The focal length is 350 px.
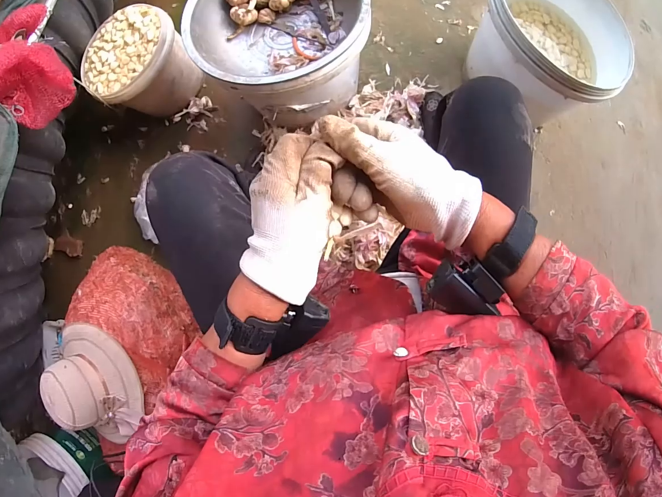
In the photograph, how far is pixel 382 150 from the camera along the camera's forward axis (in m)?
0.256

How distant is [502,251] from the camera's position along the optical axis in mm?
250

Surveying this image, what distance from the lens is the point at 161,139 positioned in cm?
88.3

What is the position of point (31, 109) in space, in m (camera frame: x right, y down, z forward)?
(-0.517, -0.252, 0.411)

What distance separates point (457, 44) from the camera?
0.834 metres

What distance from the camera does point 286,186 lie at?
0.256m

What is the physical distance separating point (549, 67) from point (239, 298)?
2.007 feet

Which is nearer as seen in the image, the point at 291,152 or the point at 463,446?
the point at 463,446

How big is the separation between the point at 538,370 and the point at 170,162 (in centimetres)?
43.9

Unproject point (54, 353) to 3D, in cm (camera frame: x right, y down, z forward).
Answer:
(-92.6, 35.3, 87.8)

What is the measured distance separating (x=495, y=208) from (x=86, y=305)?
83.2cm

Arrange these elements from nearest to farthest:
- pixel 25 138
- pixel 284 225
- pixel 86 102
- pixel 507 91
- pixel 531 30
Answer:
pixel 284 225
pixel 507 91
pixel 25 138
pixel 531 30
pixel 86 102

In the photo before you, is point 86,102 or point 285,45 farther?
point 86,102

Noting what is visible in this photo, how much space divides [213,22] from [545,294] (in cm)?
66.5

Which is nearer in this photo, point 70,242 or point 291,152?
point 291,152

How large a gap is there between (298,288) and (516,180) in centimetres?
27.8

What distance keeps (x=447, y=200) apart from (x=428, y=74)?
0.745m

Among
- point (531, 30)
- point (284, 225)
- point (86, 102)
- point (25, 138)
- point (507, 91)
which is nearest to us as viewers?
point (284, 225)

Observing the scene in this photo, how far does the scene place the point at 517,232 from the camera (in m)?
0.245

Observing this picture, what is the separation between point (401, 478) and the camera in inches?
5.64

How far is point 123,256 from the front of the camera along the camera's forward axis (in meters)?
0.775

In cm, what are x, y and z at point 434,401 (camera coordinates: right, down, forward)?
(6.2, 8.9, 18.7)

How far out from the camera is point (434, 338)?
248 mm
